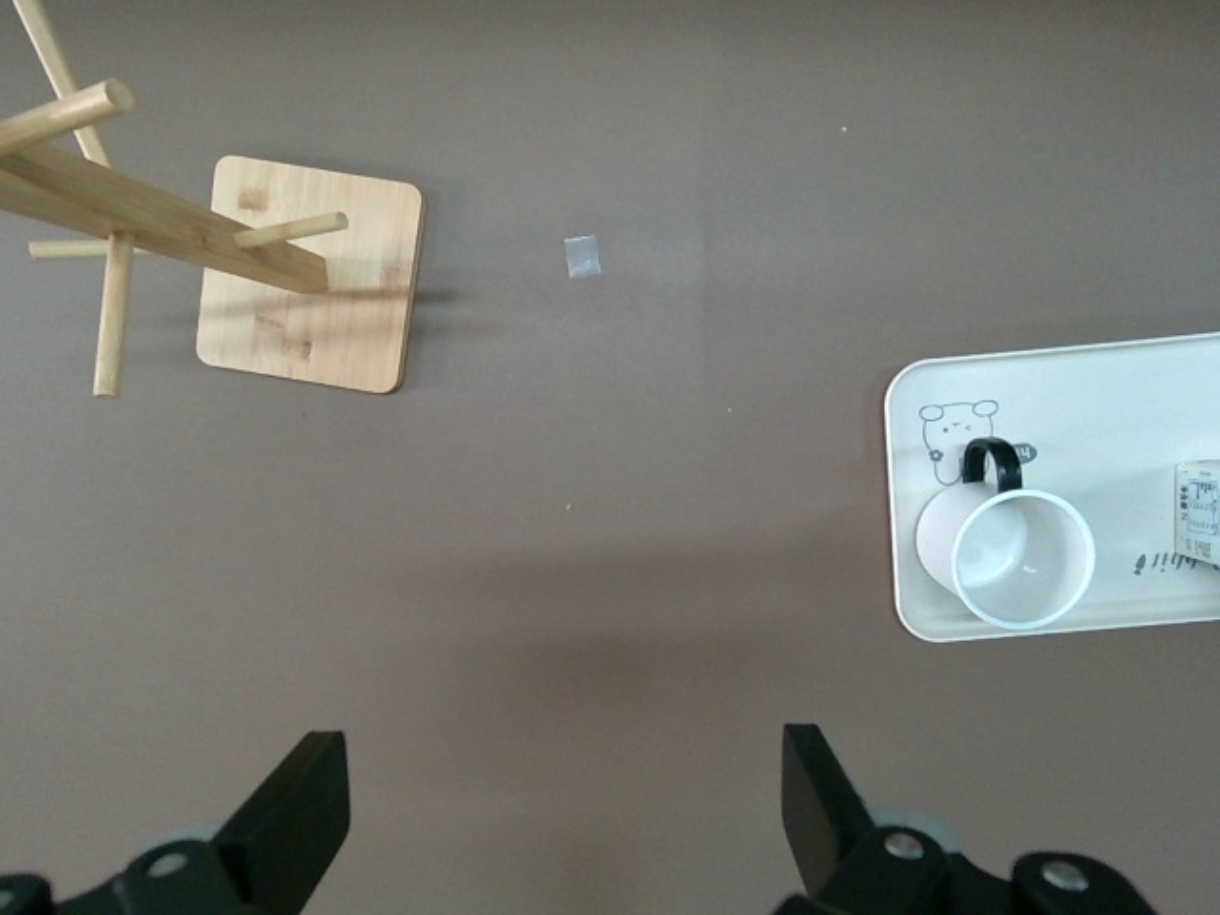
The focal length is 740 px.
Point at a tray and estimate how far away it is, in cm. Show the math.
Pixel: (914, 572)
Edge pixels: (1047, 349), (1069, 631)
Size in the image = sqrt((1069 - 1047)^2 + (631 - 349)^2) = 283 px
Actual size ≈ 22.1 cm
Distance = focal length * actual size / size in the image = 740 * 22.1 / 283 = 57.8 cm
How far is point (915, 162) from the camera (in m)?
0.547
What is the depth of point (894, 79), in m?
0.542
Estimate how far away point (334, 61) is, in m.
0.554
